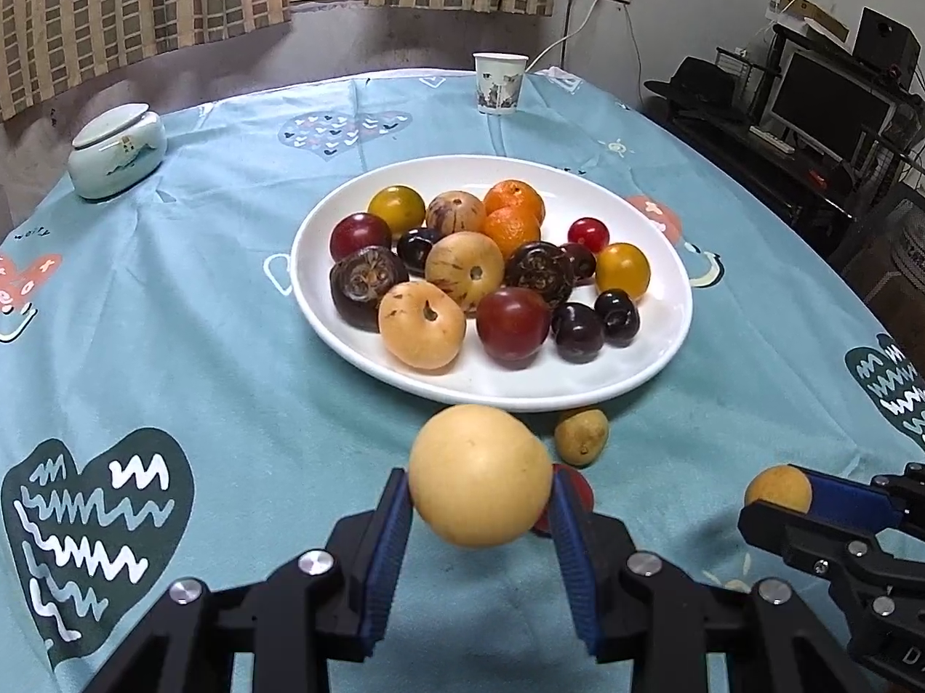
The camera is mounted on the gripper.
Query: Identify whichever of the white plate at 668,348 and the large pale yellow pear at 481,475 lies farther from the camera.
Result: The white plate
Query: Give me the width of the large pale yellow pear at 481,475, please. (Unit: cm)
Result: 3.7 centimetres
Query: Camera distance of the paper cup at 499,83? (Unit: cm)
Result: 49.6 centimetres
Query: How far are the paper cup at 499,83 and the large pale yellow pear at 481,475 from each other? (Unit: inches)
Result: 21.9 inches
